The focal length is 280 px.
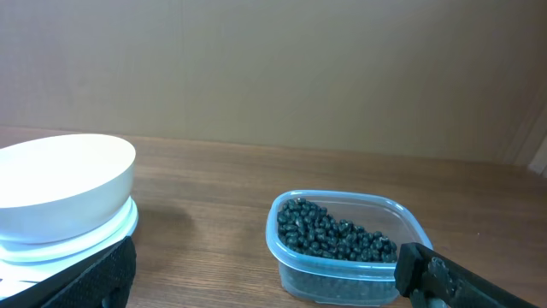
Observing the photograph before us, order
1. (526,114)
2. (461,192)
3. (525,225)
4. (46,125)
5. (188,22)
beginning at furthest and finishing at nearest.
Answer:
(46,125) > (526,114) > (188,22) > (461,192) > (525,225)

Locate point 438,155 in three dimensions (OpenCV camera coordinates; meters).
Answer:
(0.383, 0.004, 0.630)

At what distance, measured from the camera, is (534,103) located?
1.858ft

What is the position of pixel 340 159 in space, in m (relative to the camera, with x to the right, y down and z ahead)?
(0.151, 0.013, 0.598)

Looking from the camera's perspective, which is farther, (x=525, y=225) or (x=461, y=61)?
(x=461, y=61)

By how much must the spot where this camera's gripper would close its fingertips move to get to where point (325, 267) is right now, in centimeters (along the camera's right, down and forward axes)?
(4.8, 6.4, 14.5)

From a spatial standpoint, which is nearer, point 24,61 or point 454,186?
point 454,186

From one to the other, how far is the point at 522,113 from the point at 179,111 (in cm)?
73.4

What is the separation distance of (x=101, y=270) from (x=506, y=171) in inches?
29.79

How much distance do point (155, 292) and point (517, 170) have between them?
736mm

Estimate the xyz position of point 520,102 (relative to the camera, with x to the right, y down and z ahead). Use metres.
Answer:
(0.517, -0.106, 0.567)

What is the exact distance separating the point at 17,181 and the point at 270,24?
1.517 ft

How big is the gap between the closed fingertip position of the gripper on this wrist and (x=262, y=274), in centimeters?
24.4

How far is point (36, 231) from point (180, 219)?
0.163 m

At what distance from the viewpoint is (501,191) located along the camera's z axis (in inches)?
20.25

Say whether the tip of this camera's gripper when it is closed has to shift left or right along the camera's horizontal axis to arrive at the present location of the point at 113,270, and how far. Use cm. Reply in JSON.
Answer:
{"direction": "left", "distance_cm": 4.7}

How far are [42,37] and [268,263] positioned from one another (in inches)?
25.33

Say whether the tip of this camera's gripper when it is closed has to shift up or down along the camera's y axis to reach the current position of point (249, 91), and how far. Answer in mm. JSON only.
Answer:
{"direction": "up", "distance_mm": 168}

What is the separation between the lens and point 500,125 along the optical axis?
23.26 inches

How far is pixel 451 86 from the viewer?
56.3cm

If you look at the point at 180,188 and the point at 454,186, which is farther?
the point at 454,186

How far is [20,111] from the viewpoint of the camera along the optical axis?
643mm

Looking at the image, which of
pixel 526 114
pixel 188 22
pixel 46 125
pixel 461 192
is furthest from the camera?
pixel 46 125

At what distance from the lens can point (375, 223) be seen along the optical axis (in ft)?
1.099

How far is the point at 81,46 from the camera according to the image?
1.873 feet

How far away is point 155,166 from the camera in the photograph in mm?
523

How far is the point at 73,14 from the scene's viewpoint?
544 millimetres
